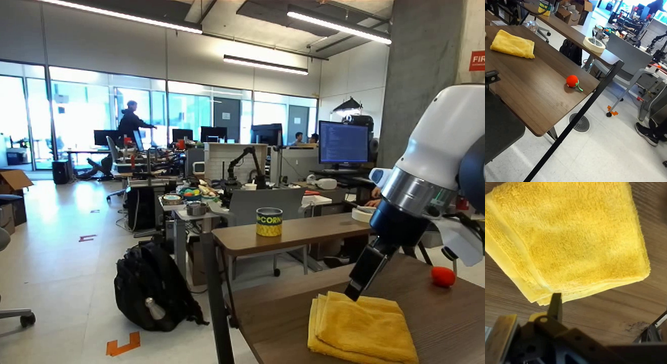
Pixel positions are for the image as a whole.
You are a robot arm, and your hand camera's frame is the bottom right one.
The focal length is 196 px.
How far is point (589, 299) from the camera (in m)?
0.29
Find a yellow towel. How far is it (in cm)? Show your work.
Location: (572, 232)
Edges: (488, 253), (638, 216)
Size in pixels = sqrt((638 - 488)^2 + (253 - 216)^2) = 154 px
Physical size: about 16.4 cm
Distance from the camera = focal length * physical size / size in pixels = 196 * 16.4 / 154 = 20.9 cm
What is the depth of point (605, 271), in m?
0.23
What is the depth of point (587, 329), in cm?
33.9
